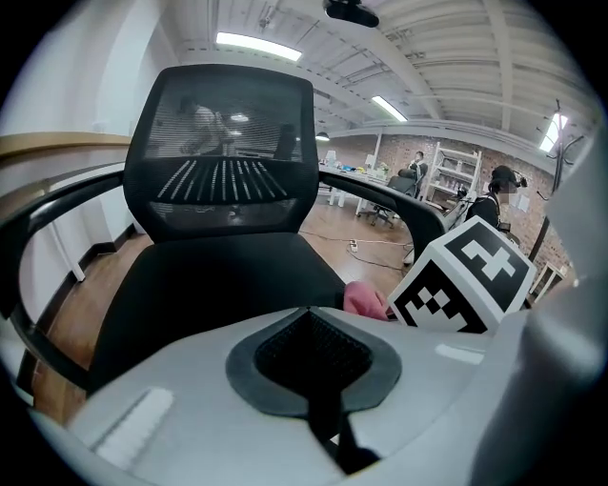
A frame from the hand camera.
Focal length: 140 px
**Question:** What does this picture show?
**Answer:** A fisheye view of a workshop or office with a black mesh chair up close, a cube with black and white markers beside it, and people, desks and shelves in the background.

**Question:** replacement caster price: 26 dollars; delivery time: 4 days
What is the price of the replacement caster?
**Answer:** 26 dollars

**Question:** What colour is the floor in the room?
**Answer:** Brown

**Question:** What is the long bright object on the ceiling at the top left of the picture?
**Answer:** A ceiling light

**Question:** What's nearer the camera in this picture, point (328, 154) or the spot near (363, 301)?
**Answer:** the spot near (363, 301)

